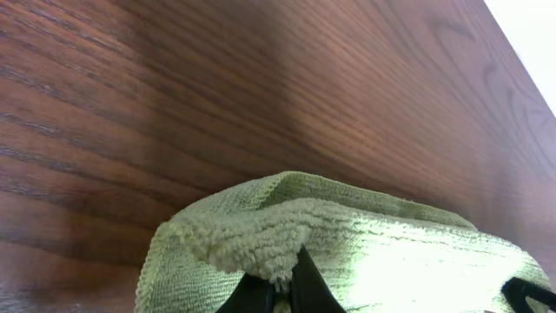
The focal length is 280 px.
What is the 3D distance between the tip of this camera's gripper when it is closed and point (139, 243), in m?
0.06

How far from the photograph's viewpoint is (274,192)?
0.447 ft

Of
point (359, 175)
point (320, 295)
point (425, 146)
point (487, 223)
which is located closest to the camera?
point (320, 295)

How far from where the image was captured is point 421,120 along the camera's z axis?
244mm

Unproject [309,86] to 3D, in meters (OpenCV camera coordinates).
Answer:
(0.017, -0.041, 0.165)

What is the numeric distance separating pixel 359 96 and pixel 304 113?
5.3cm

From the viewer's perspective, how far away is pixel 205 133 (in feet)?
0.41

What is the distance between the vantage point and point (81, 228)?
0.321ft

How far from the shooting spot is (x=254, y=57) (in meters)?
0.14

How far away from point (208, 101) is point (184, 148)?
0.02m

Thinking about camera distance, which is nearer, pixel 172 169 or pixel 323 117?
pixel 172 169

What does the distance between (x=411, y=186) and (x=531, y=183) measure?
1.268 ft

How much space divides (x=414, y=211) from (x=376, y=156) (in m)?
0.06

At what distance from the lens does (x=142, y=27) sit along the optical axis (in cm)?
11.1

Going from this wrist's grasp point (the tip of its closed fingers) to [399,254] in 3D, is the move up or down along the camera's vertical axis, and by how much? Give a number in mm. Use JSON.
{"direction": "down", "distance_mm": 22}

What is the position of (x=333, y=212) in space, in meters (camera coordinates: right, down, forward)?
(0.022, 0.023, 0.119)

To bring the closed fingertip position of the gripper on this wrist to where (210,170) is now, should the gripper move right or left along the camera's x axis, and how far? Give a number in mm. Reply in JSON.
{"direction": "left", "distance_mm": 30}

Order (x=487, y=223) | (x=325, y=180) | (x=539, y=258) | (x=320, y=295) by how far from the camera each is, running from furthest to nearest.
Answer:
(x=539, y=258), (x=487, y=223), (x=325, y=180), (x=320, y=295)

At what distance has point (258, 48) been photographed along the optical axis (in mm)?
144

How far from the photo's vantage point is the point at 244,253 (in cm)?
7.7

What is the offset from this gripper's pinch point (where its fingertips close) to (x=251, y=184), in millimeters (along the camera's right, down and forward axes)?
(-12, -21, 37)

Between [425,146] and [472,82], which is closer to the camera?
[425,146]

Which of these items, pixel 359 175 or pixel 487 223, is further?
pixel 487 223

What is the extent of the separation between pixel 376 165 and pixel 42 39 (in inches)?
7.50

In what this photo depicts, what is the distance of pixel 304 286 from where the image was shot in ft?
0.21

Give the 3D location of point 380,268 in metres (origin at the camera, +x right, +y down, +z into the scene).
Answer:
(0.058, 0.063, 0.160)

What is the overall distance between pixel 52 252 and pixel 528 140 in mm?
606
